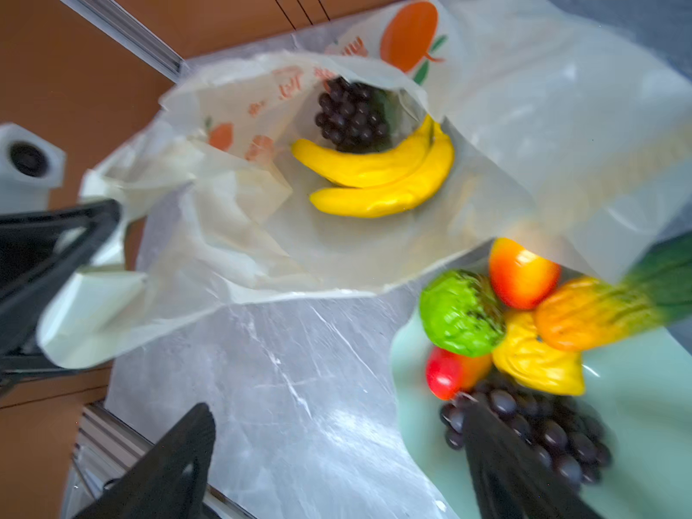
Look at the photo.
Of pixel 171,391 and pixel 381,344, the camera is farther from pixel 171,391.
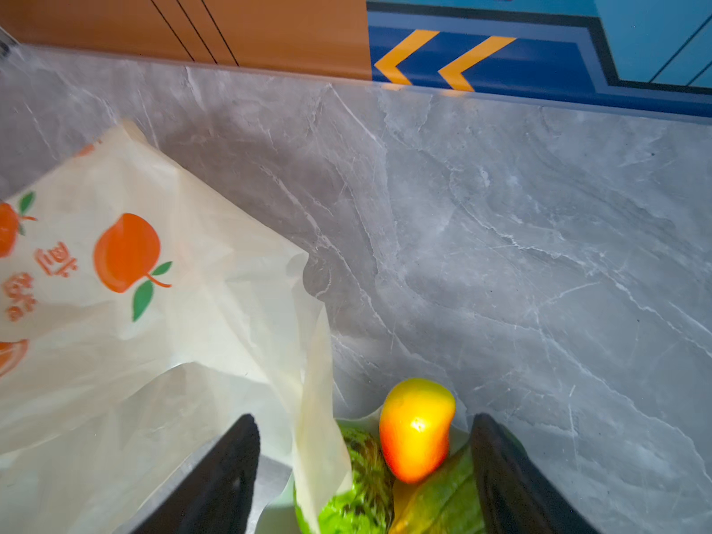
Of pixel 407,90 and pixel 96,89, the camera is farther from pixel 96,89.
